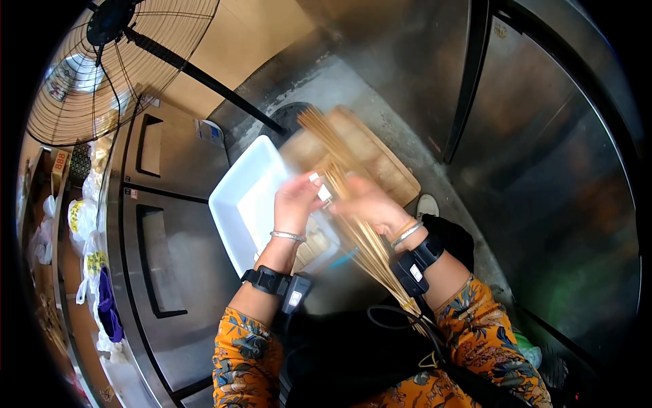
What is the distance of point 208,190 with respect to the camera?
0.69 m

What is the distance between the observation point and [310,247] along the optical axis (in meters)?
0.44

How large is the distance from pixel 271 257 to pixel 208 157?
81.1cm

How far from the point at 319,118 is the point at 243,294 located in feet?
1.57

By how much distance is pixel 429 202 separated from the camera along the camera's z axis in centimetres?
75.0

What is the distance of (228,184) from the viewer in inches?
21.06

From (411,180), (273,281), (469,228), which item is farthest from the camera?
(469,228)

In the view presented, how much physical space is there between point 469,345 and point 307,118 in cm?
62.0

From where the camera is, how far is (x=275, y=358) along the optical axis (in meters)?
0.28

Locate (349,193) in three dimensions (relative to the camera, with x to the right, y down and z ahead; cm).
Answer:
(2.5, -2.5, 35.0)

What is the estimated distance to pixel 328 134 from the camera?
52.6cm

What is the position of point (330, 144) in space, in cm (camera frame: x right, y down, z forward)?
(-1.0, -16.6, 51.7)

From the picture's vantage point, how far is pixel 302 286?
11.49 inches

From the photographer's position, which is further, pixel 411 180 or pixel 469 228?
pixel 469 228

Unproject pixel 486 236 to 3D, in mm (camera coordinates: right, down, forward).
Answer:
(733, 131, 806)

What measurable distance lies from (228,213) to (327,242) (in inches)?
12.73

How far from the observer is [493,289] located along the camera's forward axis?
2.077ft

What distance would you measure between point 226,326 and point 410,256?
0.29 meters

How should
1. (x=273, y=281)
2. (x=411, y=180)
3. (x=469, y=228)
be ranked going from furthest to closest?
1. (x=469, y=228)
2. (x=411, y=180)
3. (x=273, y=281)

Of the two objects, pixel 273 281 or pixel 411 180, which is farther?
pixel 411 180

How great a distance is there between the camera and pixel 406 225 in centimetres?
28.7

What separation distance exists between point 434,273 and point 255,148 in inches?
19.28
